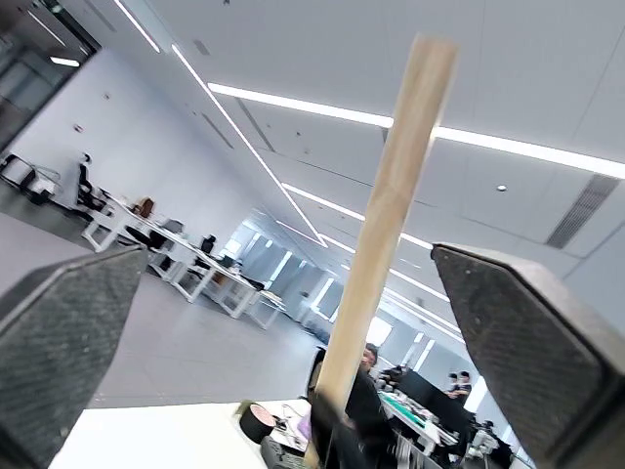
[INFO] est. distance the point at <115, 346> to the point at <33, 367> (centimetres): 3.0
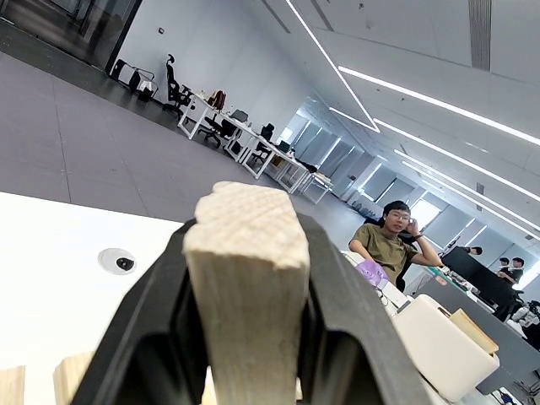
[INFO] est. distance the point at <38, 239> to the point at <34, 236> (centimetres): 0.6
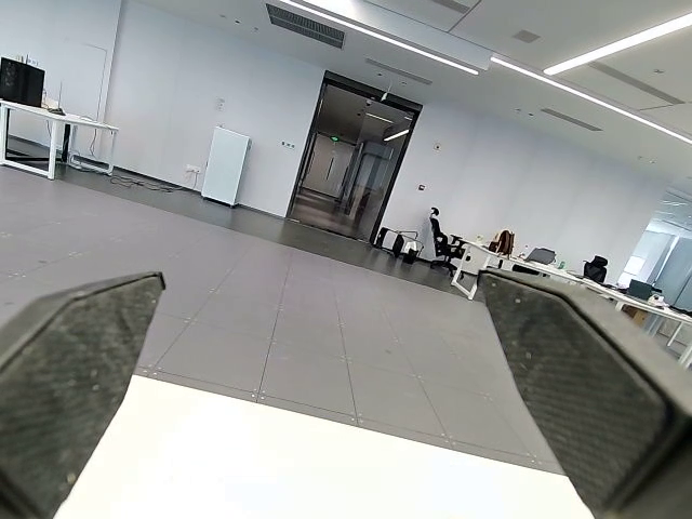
[INFO] est. distance the point at <619, 324> to the point at <256, 355> (centimetres): 182.7
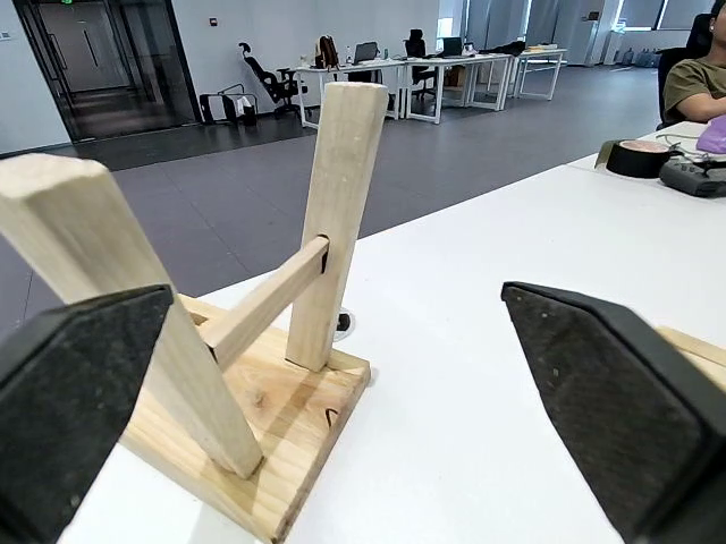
[INFO] est. distance the point at <290, 433> to the point at <376, 498> (centimetres): 7.3
